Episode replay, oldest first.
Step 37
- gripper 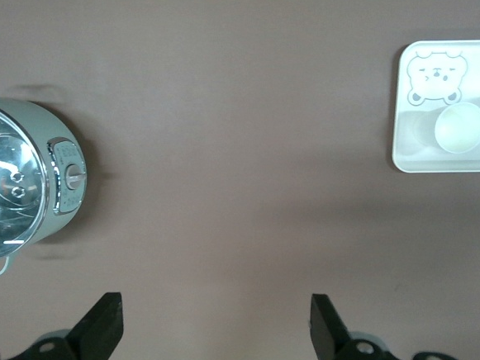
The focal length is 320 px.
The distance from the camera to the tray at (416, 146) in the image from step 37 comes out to 57.5 centimeters.
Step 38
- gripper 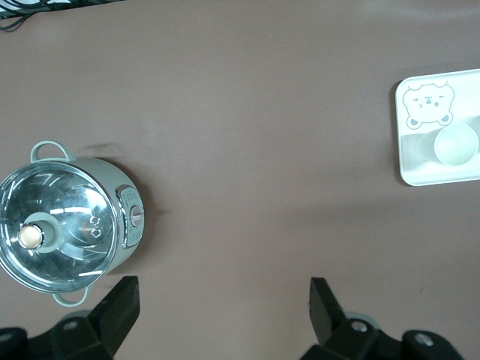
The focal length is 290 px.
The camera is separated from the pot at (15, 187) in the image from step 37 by 49.0 centimeters.
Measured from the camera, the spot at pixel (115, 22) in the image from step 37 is 54.5 centimeters away.
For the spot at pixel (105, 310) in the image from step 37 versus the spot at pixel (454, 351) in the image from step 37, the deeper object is the spot at pixel (454, 351) in the image from step 37.
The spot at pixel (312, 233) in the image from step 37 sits 60.2 centimeters from the camera.
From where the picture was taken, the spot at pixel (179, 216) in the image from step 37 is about 59.7 centimeters away.
